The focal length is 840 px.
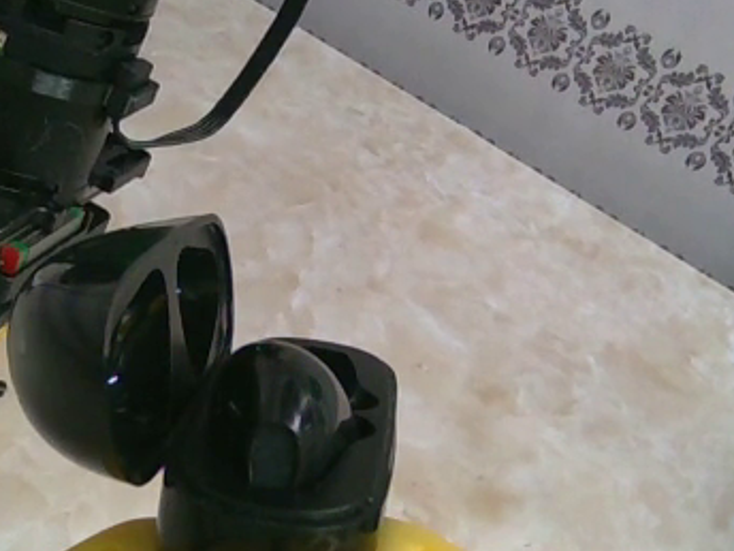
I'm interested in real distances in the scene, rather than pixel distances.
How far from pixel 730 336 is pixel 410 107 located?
0.896 feet

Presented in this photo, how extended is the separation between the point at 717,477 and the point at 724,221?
29.4 cm

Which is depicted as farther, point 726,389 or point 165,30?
point 165,30

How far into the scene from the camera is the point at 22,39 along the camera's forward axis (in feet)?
0.703

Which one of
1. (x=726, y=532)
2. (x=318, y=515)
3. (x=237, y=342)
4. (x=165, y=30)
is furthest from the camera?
(x=165, y=30)

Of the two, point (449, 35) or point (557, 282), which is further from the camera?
point (449, 35)

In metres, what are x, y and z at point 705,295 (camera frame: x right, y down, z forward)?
(0.231, 0.014, 0.615)

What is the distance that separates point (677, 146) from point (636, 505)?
36.1 cm

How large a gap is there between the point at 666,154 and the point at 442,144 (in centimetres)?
18.8

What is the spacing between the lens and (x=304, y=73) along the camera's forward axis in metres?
0.626

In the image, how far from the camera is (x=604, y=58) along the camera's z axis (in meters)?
0.682

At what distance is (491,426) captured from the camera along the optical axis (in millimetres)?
411

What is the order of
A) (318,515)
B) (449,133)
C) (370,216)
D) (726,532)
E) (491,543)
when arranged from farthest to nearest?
(449,133)
(370,216)
(726,532)
(491,543)
(318,515)

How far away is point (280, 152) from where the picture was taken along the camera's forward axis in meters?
0.523

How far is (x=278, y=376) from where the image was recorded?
0.074 meters

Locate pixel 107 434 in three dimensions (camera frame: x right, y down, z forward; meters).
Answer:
(-0.021, 0.013, 0.068)

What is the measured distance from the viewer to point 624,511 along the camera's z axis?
0.404 m

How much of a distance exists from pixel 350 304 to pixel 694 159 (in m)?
0.373

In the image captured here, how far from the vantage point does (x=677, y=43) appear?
25.83 inches

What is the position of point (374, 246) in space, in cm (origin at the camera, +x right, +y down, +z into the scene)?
(0.3, -1.6, 48.7)

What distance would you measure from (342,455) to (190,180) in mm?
399

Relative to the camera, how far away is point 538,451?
0.412 m

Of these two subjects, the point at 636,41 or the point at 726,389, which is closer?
the point at 726,389
